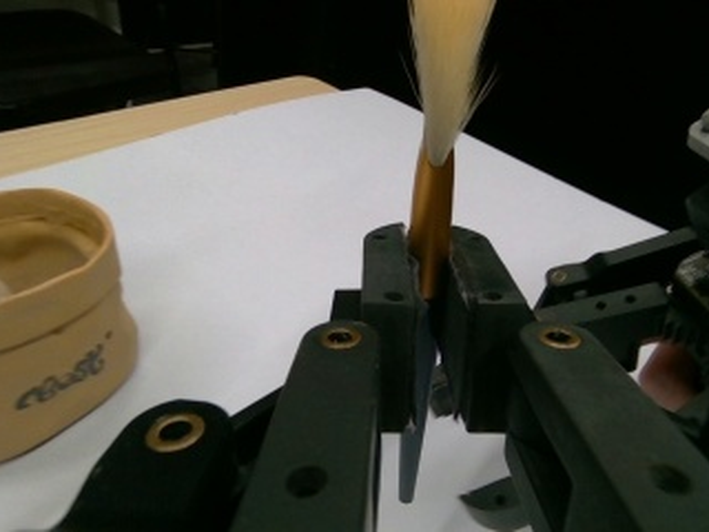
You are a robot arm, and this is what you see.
<question>Give the depth of the paintbrush at (430, 209) relative to the camera. (Unit: centimeters)</question>
<answer>9.3 cm.</answer>
<question>Give the depth of the point at (185, 74) relative to the camera. (Unit: centimeters)</question>
<answer>204.9 cm.</answer>
<question>Give the depth of the tan cup at (21, 333) relative to the camera. (Unit: centimeters)</question>
<answer>16.8 cm.</answer>
<question>Give the depth of the point at (227, 91) relative to the camera. (Unit: centimeters)</question>
<answer>54.8 cm.</answer>
<question>Give the depth of the point at (417, 236) relative to the camera. (Unit: centimeters)</question>
<answer>9.7 cm.</answer>
<question>Give the depth of the point at (34, 397) relative to the camera. (Unit: centimeters)</question>
<answer>18.4 cm.</answer>
<question>Along the viewing direction, how far away is the point at (293, 142) (centimeters)?</question>
<answer>Estimated at 43.7 cm.</answer>
